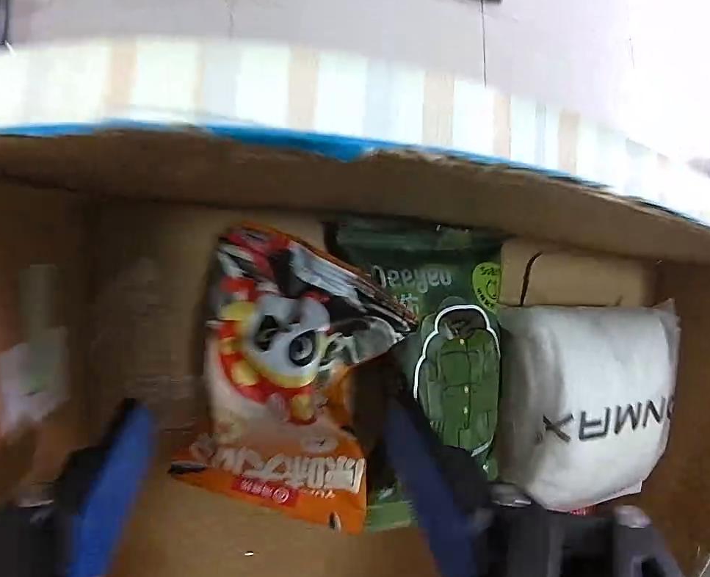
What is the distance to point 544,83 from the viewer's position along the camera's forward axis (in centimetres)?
106.4

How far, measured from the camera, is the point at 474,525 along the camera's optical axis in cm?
7.4

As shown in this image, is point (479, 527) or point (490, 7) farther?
point (490, 7)

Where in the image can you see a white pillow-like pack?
(589, 396)

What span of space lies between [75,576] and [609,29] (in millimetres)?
1642

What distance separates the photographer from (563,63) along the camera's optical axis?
1.078 m

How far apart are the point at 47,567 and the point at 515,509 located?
0.270 ft

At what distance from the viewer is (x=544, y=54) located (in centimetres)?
105.6

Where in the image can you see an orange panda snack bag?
(286,374)

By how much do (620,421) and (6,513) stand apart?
0.194m

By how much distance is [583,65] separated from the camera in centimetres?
109.9

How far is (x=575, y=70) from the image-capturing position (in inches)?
42.97

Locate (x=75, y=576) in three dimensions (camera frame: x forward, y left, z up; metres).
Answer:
(0.055, 0.045, -0.051)

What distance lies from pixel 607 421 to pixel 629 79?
58.32 inches

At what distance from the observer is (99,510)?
7.3 centimetres

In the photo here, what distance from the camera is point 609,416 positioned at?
0.151m

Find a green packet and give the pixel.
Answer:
(449, 360)

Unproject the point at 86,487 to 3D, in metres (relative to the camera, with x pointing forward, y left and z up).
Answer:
(0.072, 0.051, -0.040)
